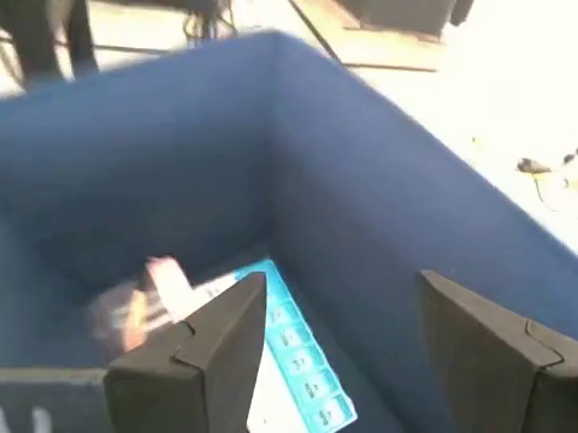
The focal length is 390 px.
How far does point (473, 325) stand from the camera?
0.074m

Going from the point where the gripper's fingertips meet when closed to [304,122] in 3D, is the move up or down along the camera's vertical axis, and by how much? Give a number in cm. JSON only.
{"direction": "up", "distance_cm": 9.8}

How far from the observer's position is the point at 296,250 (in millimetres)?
435

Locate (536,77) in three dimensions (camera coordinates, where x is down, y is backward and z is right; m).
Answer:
(-1.147, -3.133, 2.039)

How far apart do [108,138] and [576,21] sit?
4601 mm

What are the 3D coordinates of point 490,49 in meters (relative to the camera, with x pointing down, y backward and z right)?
(-1.450, -3.325, 1.753)

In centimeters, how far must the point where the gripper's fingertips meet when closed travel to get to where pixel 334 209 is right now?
23.8

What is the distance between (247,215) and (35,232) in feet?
0.651

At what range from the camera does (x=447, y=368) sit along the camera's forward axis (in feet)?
0.278

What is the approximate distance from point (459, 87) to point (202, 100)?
3.185m

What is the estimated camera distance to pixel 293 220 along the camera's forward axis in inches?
16.22

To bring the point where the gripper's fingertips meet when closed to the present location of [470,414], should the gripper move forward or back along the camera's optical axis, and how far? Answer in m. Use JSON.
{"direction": "back", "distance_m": 0.033}

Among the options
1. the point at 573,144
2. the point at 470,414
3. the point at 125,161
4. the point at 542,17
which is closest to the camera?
the point at 470,414

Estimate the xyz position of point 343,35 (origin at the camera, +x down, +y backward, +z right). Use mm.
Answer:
(-1496, -3218, 454)

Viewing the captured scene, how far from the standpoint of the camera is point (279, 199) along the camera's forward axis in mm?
421

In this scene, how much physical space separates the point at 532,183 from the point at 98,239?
2.702 metres

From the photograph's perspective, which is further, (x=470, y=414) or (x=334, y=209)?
(x=334, y=209)

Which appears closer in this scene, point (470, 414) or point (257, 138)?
point (470, 414)

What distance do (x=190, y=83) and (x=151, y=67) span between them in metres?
0.031

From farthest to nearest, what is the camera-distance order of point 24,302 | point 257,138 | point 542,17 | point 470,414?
point 542,17 → point 257,138 → point 24,302 → point 470,414

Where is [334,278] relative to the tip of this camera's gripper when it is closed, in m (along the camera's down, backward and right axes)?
(0.042, -0.280, 0.030)

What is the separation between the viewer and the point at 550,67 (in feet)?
10.516

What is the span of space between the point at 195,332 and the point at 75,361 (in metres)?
0.285

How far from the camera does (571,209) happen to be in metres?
2.304

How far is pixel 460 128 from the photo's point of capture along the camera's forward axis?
265.0 cm

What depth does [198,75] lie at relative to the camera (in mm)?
301

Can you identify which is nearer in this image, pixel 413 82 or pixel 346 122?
pixel 346 122
